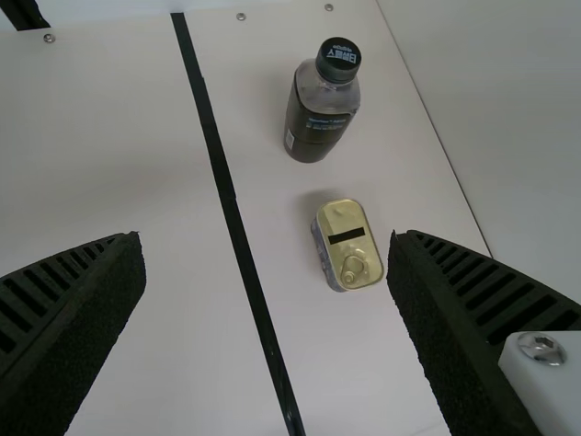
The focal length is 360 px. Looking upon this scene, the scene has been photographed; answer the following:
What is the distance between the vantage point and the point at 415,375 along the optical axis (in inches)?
16.16

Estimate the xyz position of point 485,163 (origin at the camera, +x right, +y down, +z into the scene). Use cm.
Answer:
(24.5, -6.9, 45.0)

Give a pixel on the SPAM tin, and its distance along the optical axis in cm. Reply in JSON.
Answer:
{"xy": [345, 246], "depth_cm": 39.7}

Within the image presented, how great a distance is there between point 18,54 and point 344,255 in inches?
18.76

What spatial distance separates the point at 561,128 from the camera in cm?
35.3

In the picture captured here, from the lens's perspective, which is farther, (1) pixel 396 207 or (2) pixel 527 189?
(1) pixel 396 207

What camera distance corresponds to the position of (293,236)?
1.435ft

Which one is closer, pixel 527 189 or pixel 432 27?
pixel 527 189

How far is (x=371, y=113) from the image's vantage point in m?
0.511

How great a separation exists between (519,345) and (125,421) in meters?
0.398

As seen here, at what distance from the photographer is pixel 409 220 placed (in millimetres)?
469

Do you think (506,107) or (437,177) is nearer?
(506,107)

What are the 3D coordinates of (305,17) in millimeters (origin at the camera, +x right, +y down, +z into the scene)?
(23, -303, 545)

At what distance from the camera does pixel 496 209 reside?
450mm

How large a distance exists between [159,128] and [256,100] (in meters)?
0.131

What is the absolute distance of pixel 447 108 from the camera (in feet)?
1.607

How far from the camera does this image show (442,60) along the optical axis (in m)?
0.477

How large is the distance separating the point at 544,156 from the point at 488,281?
14.75 inches

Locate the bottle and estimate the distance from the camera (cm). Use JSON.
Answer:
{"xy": [318, 113], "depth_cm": 36.0}
